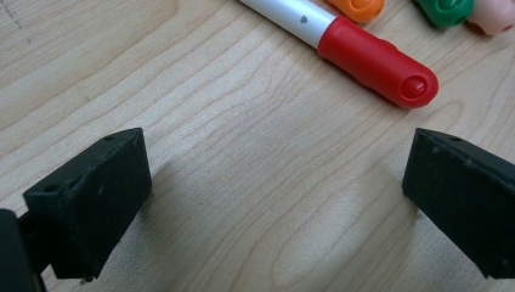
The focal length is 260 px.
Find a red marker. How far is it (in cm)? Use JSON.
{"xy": [377, 67], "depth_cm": 9.8}
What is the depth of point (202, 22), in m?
0.125
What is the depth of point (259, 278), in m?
0.084
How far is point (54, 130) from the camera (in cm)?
10.3
